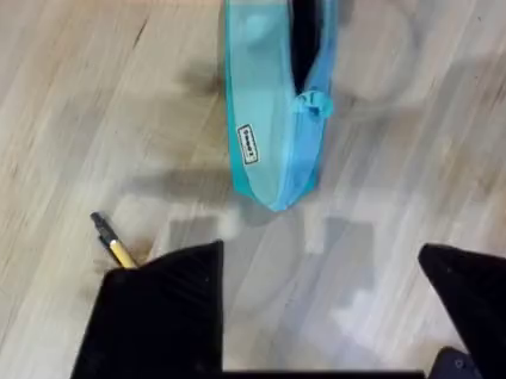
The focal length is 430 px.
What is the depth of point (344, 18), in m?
0.41
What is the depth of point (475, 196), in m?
0.41
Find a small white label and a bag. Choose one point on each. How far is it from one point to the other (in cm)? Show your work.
Small white label: pixel (247, 142), depth ≈ 36.8 cm
Bag: pixel (279, 30), depth ≈ 33.2 cm
Difference in the image plane ≈ 8.3 cm
Depth difference = 36.8 − 33.2 = 3.6 cm
Distance = √(difference in the image plane² + depth difference²) = √(8.3² + 3.6²) = 9.0 cm
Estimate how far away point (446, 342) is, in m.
0.41
